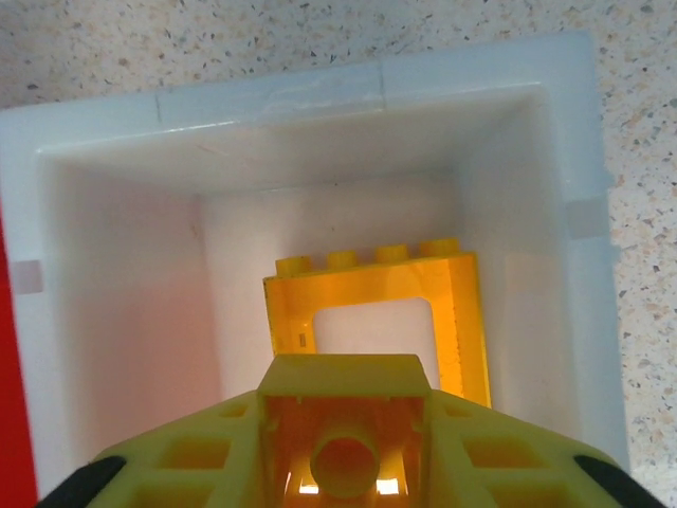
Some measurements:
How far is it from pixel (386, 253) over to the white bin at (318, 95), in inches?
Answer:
They're about 2.2 inches apart.
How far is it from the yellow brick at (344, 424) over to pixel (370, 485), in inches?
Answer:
They're about 0.5 inches apart.
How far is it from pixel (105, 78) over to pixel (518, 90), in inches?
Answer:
They're about 6.3 inches apart.
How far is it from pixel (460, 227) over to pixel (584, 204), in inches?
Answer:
They're about 3.0 inches apart.
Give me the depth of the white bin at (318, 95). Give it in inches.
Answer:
3.2 inches.
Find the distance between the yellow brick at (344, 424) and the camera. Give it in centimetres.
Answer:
I'd say 7.8 centimetres.
